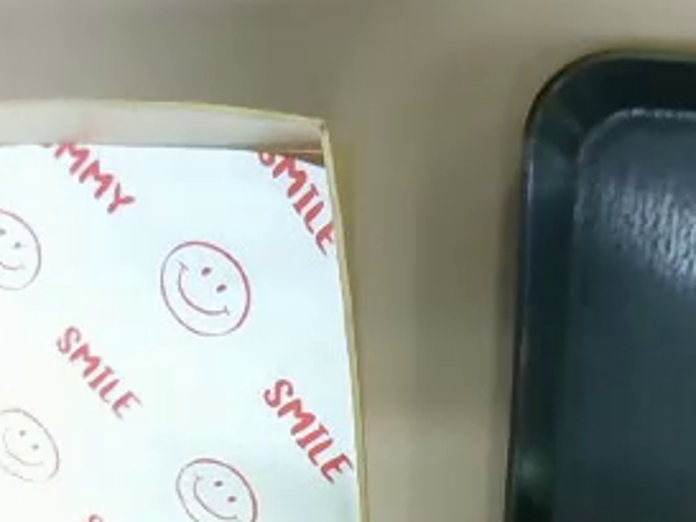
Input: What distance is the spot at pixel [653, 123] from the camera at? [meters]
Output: Depth: 0.31 m.
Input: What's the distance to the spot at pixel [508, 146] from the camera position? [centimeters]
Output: It's about 32 cm away.
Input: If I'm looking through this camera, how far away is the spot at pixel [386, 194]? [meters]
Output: Approximately 0.33 m.
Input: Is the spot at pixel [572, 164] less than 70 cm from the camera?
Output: Yes
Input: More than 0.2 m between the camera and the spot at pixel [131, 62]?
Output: Yes
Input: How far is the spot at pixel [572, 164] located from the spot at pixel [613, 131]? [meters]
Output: That's roughly 0.02 m.
